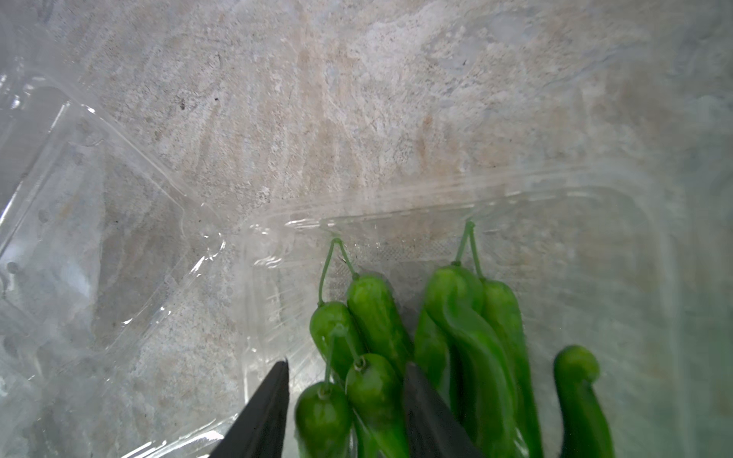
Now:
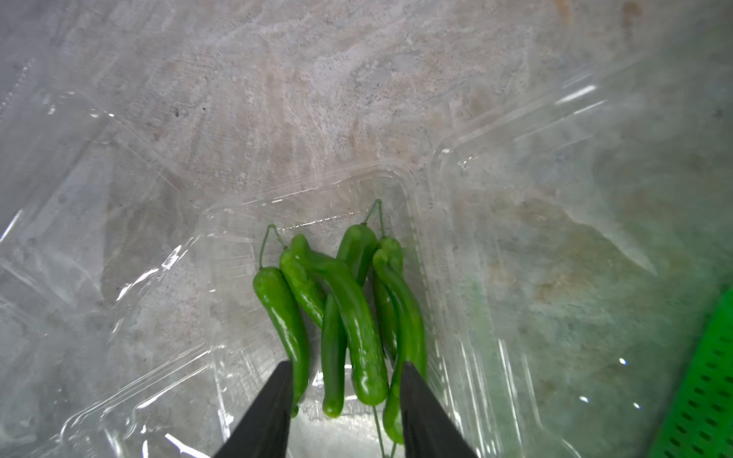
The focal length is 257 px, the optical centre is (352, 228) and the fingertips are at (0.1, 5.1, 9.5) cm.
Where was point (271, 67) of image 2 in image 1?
[306, 40]
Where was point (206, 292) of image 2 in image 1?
[217, 341]
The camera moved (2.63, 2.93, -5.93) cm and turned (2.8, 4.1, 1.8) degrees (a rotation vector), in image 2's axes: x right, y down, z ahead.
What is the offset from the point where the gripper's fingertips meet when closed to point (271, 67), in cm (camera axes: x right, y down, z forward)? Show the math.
In image 1: (306, 40)
Lens distortion: small
With the camera's turn undone = (306, 40) rotated by (-2.8, -4.1, -1.8) degrees = (283, 58)
Shift in x = 283 - 271 = 12 px
Pixels from centre = 283 - 352 = -69 px
Depth = (focal length * move right - pixels from centre * move ahead) / shift = (257 * 2.63 - (-69) * (-5.93)) / 12 = (675.91 - 409.17) / 12 = 266.74 / 12 = 22.2 cm
Right of the camera ~ -7.0 cm
Down from the camera ~ -13.0 cm
From the fingertips = (right, down, depth) - fingertips = (-7.0, -13.0, 22.2) - (0.1, 5.1, 9.5) = (-7.1, -18.1, 12.7) cm
Would the fingertips close on that exact spot? no
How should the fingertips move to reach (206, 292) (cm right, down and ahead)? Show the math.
In image 1: (217, 341)
Lens distortion: small
With the camera's turn undone = (217, 341) rotated by (-2.8, -4.1, -1.8) degrees = (193, 366)
Shift in y = 366 - 292 = 74 px
Pixels from centre = 366 - 228 = 138 px
Depth = (focal length * move down - pixels from centre * move ahead) / shift = (257 * 2.93 - 138 * (-5.93)) / 74 = (753.01 - (-818.34)) / 74 = 1571.35 / 74 = 21.2 cm
Right of the camera ~ -12.1 cm
Down from the camera ~ 4.9 cm
From the fingertips = (right, down, depth) - fingertips = (-12.1, 4.9, 21.2) - (0.1, 5.1, 9.5) = (-12.2, -0.2, 11.7) cm
Would the fingertips close on that exact spot? no
